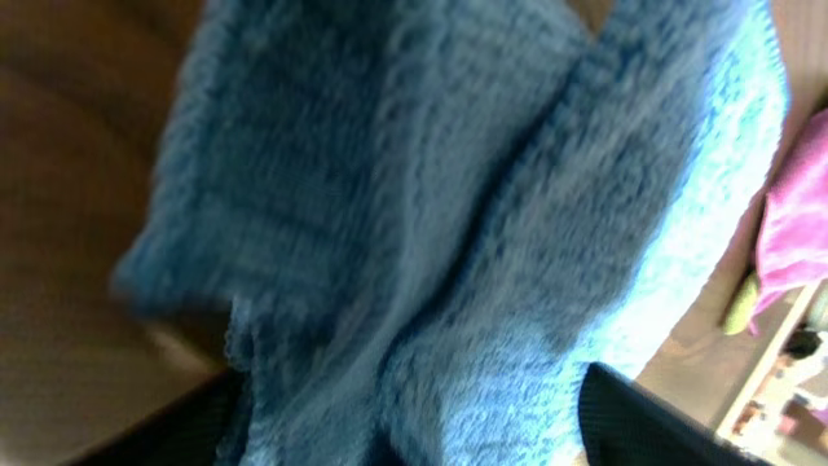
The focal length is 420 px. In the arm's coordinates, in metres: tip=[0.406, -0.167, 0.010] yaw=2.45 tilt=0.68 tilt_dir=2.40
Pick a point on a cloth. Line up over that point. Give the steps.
Cloth: at (792, 245)
Where the gripper would land: (357, 328)
Gap right in the image ≈ 0.401 m
Gap up in the image ≈ -0.097 m, ignoring height (the point only appears above the landing spot because of the viewpoint)
Image right, in the arm's axes = (cos(yaw), sin(yaw)) = (cos(2.45), sin(2.45)) = (-0.770, 0.638)
Image up, in the arm's axes = (-sin(yaw), cos(yaw)) = (-0.638, -0.770)
Move = gap right × image right + gap up × image up = 0.401 × (-0.770, 0.638) + (-0.097) × (-0.638, -0.770) = (-0.247, 0.331) m
Target = tip + move = (0.406, -0.167) + (-0.247, 0.331) = (0.159, 0.164) m
Length of the move = √((-0.247)² + 0.331²) = 0.413 m
Already lined up (within 0.02 m)? 0.413 ≥ 0.02, so no
